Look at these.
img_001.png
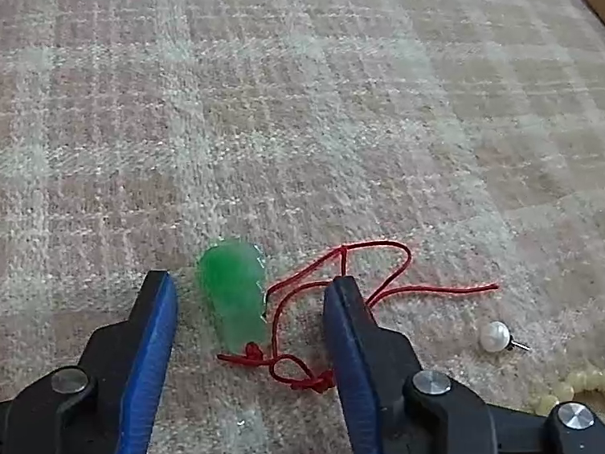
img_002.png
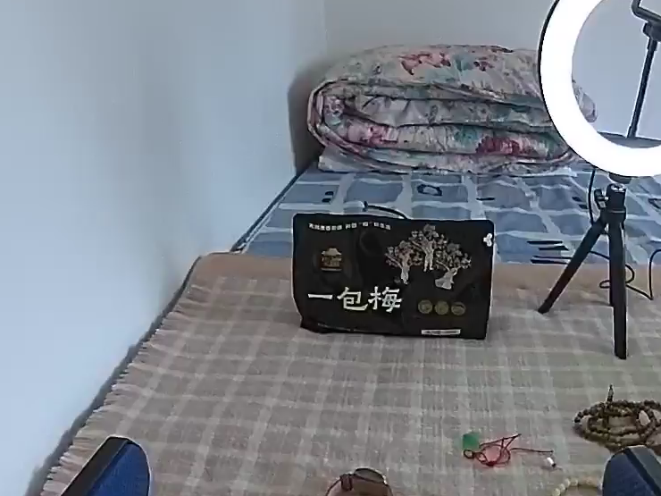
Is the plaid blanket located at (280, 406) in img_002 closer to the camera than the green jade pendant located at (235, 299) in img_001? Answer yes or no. no
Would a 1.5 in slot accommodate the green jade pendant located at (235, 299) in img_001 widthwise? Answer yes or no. yes
